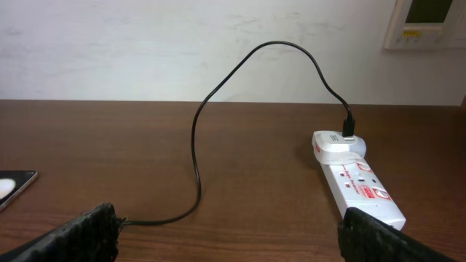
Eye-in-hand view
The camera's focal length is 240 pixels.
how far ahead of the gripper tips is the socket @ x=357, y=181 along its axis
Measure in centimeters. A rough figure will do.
Around 19 centimeters forward.
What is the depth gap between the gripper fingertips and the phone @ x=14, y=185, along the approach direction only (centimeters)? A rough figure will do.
Roughly 20 centimeters ahead of the tips.
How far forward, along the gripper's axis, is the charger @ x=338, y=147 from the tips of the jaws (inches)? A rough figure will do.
About 9 inches along the axis.
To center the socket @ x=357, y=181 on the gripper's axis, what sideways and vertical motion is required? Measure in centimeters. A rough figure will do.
The in-plane displacement from the gripper axis to the socket @ x=357, y=181 amounts to 17 centimeters to the right and 12 centimeters down.
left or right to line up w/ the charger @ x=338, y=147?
For the charger @ x=338, y=147, it's right.
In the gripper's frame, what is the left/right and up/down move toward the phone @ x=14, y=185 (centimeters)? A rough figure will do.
In the gripper frame, pointing the fingers straight at the phone @ x=14, y=185 calls for a shift of 32 centimeters to the left and 14 centimeters down.
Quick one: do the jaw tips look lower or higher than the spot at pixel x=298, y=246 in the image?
In the image, the jaw tips appear higher than the spot at pixel x=298, y=246.
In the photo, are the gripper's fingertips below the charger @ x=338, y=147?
Yes.
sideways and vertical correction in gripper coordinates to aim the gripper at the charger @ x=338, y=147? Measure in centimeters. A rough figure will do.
The gripper should go 15 centimeters to the right and 9 centimeters down.
